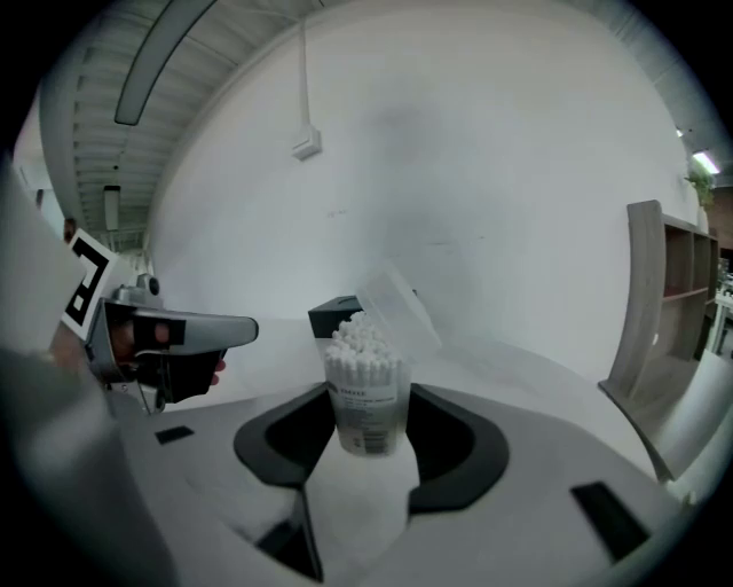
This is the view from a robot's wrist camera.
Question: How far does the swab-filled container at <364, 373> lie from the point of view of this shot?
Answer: 7.0 cm

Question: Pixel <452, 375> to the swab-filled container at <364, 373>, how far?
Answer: 19.7 cm

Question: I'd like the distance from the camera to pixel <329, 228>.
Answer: 48.4 cm

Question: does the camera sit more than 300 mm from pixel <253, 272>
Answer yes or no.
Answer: Yes

